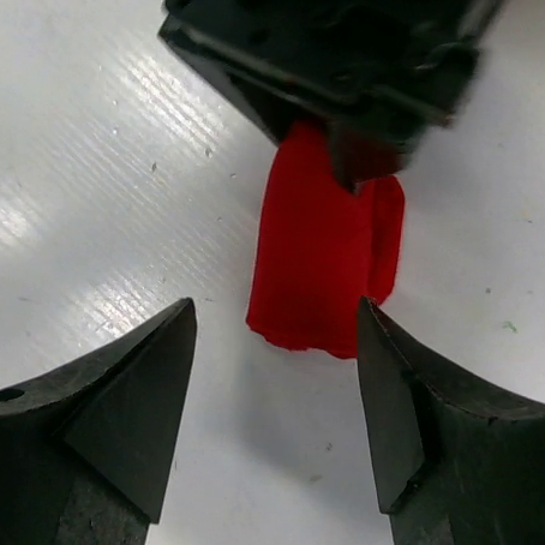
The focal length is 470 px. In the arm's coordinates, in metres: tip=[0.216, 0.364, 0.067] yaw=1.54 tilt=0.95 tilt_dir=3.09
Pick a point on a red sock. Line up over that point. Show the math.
Red sock: at (330, 241)
Spot straight below the gripper: (275, 310)
Gap right in the image ≈ 0.019 m
Gap up in the image ≈ 0.025 m
Image right, in the arm's axes = (cos(yaw), sin(yaw)) = (cos(1.54), sin(1.54)) = (0.031, 1.000)
Image up, in the arm's axes = (-sin(yaw), cos(yaw)) = (-1.000, 0.031)
Move = gap right × image right + gap up × image up = 0.019 × (0.031, 1.000) + 0.025 × (-1.000, 0.031) = (-0.024, 0.020) m
Goal = tip + move = (0.216, 0.364) + (-0.024, 0.020) = (0.192, 0.384) m
Distance to move = √((-0.024)² + 0.020²) = 0.031 m
Lined up before moving (within 0.02 m)? 0.031 ≥ 0.02, so no
